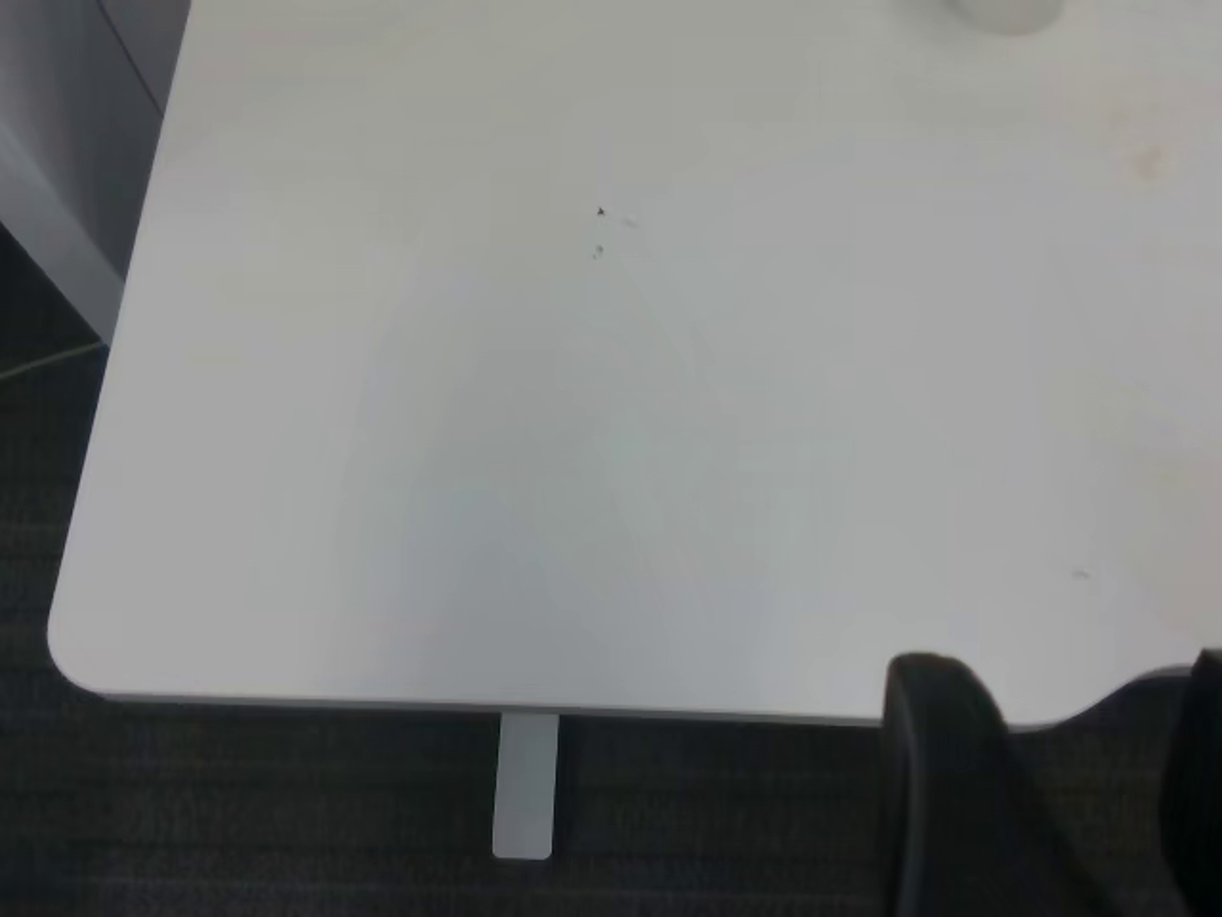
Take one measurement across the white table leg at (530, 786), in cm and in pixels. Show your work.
True span ≈ 6.3 cm
Opposite edges: (497, 785), (554, 788)
Apparent span = √((554 - 497)² + (788 - 785)²) = 57 px
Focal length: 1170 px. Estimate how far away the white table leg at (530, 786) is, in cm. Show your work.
Distance = focal length × true span / apparent span = 1170 × 6.3 / 57 = 129.3 cm
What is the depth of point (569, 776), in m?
1.314
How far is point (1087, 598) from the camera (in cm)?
48.3
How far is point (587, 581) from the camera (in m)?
0.490
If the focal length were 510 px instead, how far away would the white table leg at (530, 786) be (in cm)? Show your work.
Distance = focal length × true span / apparent span = 510 × 6.3 / 57 = 56.4 cm
